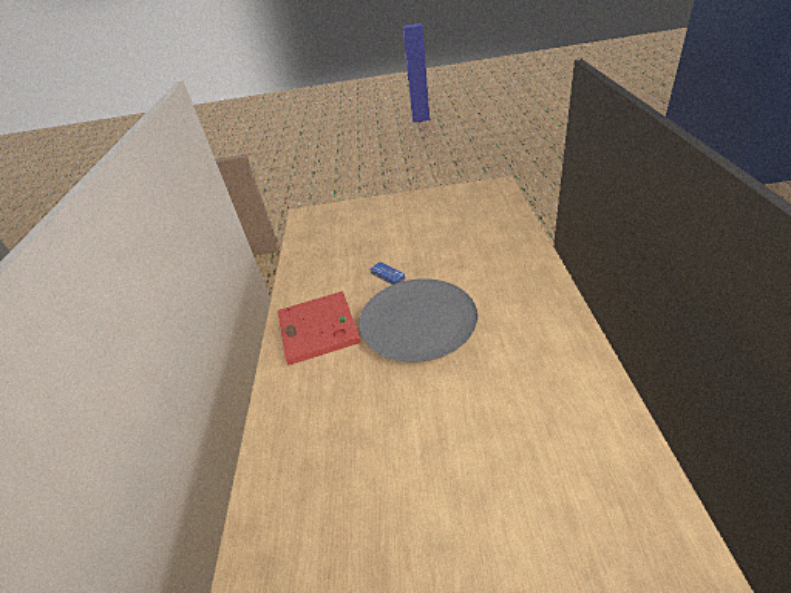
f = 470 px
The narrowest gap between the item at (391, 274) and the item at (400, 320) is 16 millimetres.
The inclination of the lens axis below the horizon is 40 deg.
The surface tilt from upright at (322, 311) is 90 deg.
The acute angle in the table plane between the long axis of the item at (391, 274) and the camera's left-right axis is 44 deg.
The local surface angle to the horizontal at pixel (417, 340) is 0 deg.
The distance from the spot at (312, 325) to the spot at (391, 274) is 227 millimetres.
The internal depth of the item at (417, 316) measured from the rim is 18 millimetres.
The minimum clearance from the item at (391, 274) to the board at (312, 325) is 96 millimetres.
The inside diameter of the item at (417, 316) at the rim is 246 millimetres.
